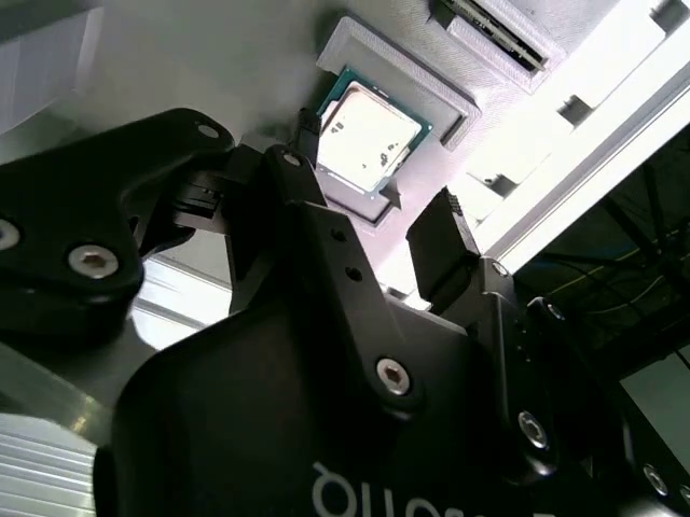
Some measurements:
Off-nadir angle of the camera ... 42°
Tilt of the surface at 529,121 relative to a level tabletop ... 0°
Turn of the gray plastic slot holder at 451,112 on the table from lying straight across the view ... 32°
